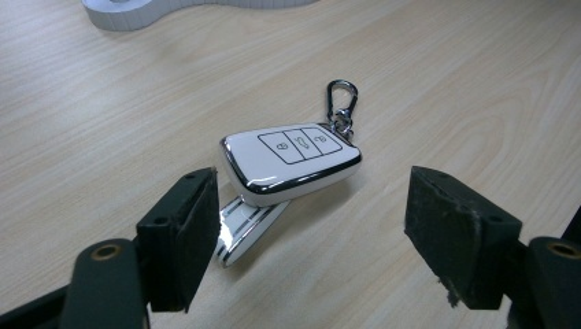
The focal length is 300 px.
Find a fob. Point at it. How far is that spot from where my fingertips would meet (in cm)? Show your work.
Where the fingertips would meet: at (316, 184), depth: about 11.4 cm
Fob: at (287, 161), depth: about 13.7 cm
Forward = object depth - fingertip depth = 13.7 - 11.4 = 2.3 cm
Right of the fingertips: about -1.1 cm
Down from the fingertips: about -0.9 cm
Distance = sqrt(forward^2 + right^2 + down^2) = sqrt(2.3^2 + (-1.1)^2 + (-0.9)^2) = 2.7 cm
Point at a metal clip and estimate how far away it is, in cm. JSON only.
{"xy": [340, 117], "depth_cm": 19.2}
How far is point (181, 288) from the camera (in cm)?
6.9
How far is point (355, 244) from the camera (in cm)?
15.1
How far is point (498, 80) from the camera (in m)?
0.235
